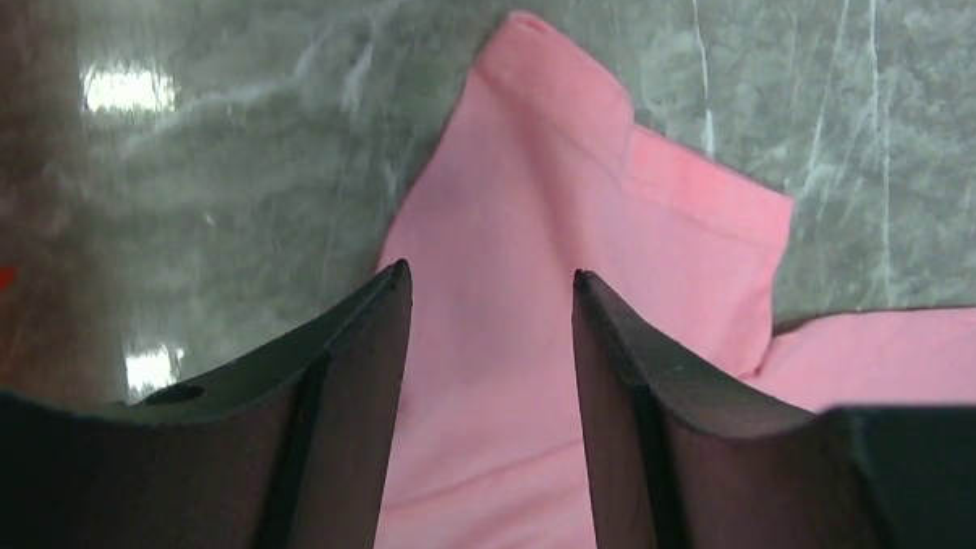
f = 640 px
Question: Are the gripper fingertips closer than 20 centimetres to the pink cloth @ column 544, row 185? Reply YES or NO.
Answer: YES

